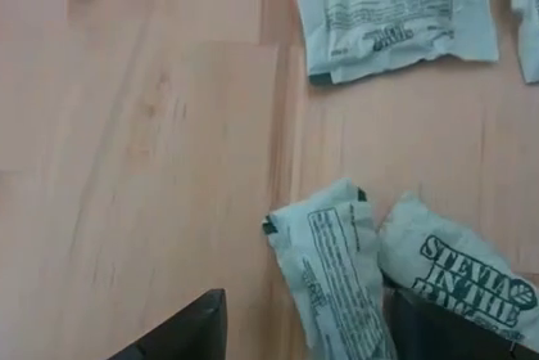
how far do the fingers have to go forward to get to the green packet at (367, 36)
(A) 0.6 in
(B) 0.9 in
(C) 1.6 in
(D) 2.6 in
C
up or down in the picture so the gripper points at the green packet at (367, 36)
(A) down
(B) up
B
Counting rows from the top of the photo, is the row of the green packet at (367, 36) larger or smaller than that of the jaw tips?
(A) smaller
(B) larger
A
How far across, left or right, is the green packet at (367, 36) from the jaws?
0.7 in to the right
